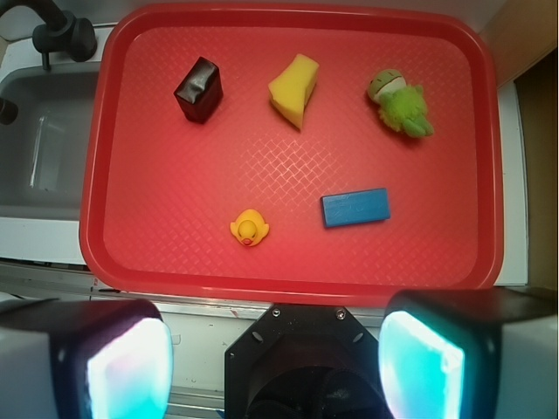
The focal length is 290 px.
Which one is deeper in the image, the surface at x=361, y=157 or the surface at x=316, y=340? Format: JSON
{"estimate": "surface at x=361, y=157"}
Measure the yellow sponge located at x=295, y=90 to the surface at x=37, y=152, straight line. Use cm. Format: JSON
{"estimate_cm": 29.4}
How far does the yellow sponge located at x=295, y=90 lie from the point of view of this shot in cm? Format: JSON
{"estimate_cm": 26.6}
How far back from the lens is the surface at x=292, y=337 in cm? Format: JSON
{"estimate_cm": 25.6}
